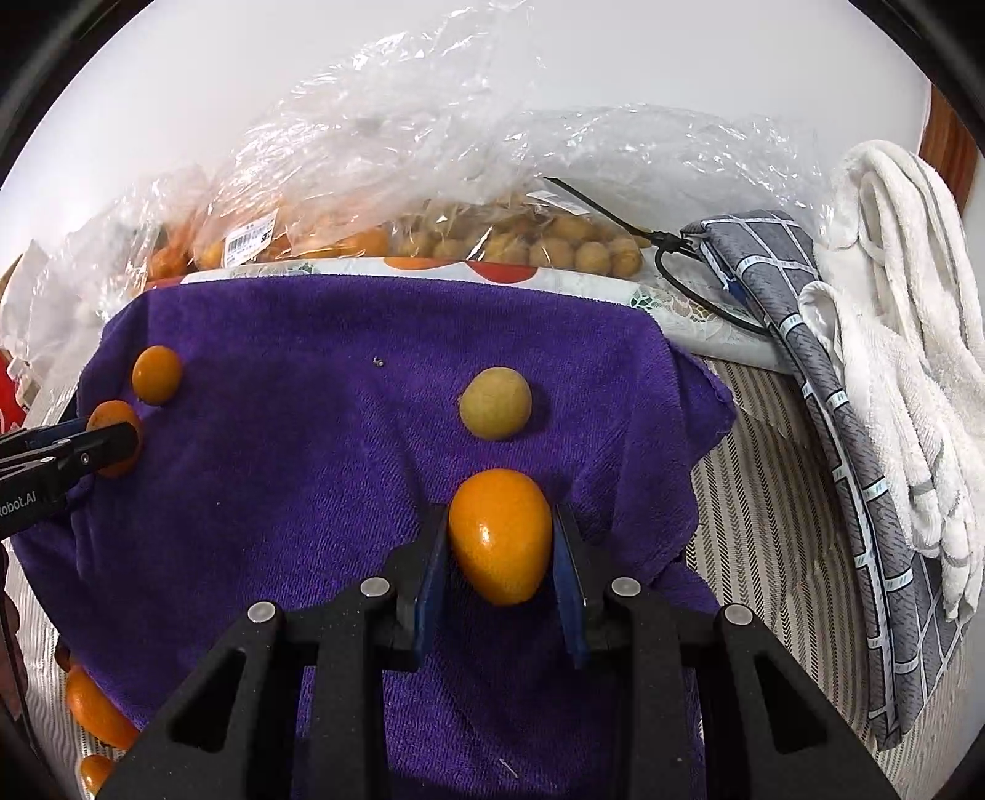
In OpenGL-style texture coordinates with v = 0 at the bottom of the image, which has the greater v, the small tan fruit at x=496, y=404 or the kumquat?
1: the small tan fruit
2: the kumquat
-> 1
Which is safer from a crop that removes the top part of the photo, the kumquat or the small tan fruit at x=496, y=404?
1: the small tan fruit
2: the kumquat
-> 2
